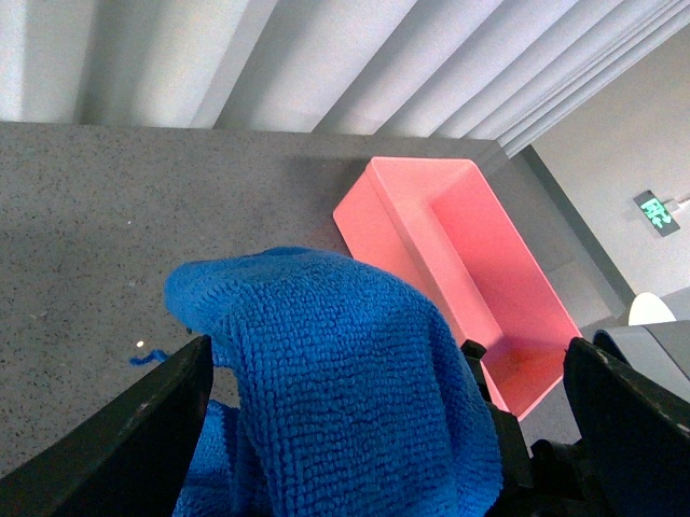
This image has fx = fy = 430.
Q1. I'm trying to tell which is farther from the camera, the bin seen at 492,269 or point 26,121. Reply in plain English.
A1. The bin seen at 492,269 is further.

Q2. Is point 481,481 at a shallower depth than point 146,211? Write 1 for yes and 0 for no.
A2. 1

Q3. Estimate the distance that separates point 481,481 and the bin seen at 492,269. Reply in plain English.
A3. approx 571mm

